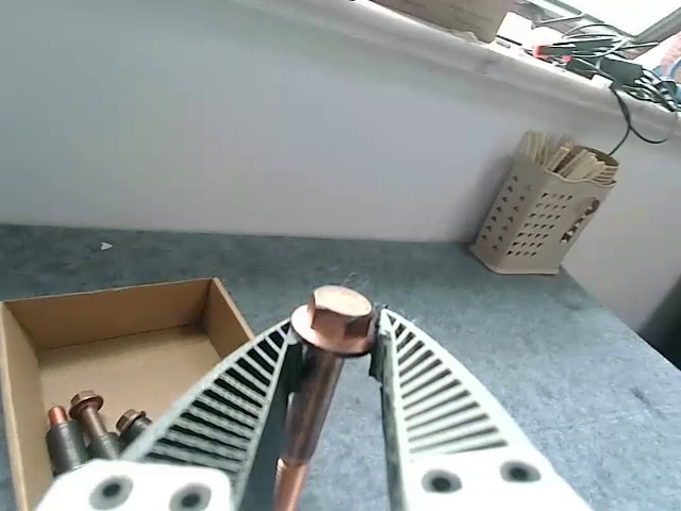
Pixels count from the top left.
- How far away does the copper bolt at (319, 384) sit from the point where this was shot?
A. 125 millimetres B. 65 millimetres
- A
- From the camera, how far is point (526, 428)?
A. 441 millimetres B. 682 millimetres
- A
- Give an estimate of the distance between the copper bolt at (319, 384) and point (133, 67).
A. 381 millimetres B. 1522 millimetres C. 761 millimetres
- A
